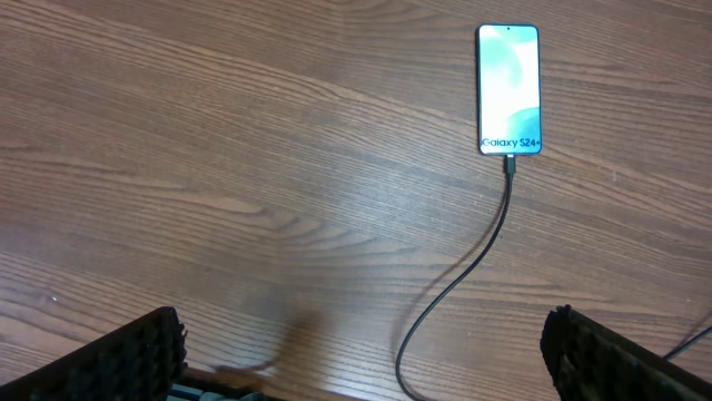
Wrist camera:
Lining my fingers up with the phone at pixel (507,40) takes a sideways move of 18 cm right.
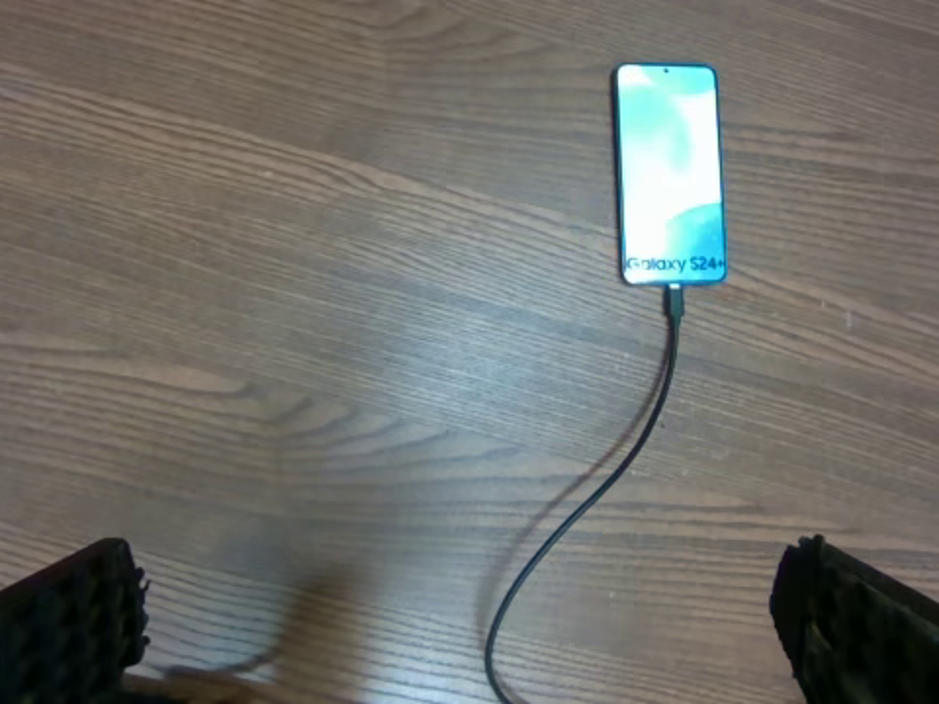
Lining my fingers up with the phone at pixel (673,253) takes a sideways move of 16 cm right.
